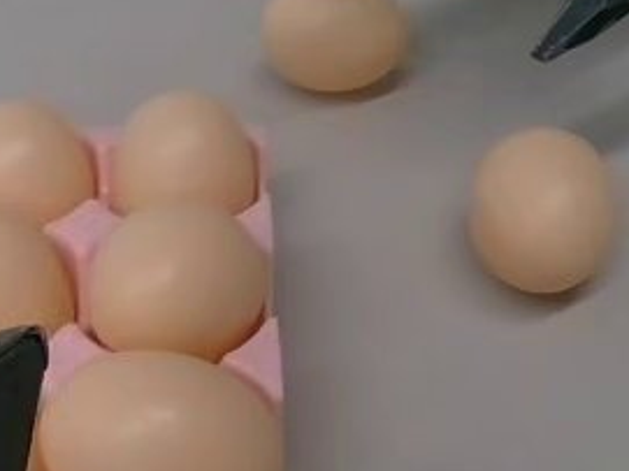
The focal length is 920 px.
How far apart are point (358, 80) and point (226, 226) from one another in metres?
0.105

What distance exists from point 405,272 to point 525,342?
0.038m

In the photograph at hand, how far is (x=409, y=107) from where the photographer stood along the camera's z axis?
0.301 metres

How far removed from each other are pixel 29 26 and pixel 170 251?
0.625ft

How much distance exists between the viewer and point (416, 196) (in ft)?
0.893

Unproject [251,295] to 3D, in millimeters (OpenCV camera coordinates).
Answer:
(-14, 14, 206)

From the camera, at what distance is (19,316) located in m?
0.202

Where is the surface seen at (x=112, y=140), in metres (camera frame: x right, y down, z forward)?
(-0.056, -0.026, 0.254)

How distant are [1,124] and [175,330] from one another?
89 millimetres

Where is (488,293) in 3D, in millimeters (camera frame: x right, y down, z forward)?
(46, 16, 244)

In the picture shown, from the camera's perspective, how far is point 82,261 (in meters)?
0.218

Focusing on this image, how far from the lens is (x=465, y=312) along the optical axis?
24.0 centimetres

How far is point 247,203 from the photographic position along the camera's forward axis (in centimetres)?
24.1

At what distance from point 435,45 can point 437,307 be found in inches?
4.66

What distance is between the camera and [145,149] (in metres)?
0.236

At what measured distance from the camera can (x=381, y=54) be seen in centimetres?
29.5

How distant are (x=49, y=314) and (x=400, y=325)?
8.9cm

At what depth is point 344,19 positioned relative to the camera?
290 millimetres
